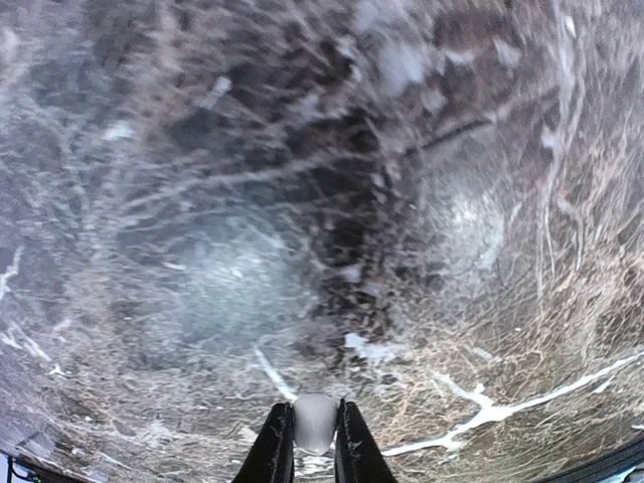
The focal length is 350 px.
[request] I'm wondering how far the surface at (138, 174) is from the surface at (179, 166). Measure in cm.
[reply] 1.3 cm
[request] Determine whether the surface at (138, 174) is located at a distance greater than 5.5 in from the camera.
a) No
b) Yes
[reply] a) No
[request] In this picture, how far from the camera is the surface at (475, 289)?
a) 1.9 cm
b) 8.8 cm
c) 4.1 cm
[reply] b) 8.8 cm
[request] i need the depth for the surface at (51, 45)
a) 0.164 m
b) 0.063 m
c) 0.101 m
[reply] b) 0.063 m
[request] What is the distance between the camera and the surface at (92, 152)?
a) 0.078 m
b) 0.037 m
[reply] a) 0.078 m
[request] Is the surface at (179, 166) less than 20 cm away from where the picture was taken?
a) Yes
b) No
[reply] a) Yes
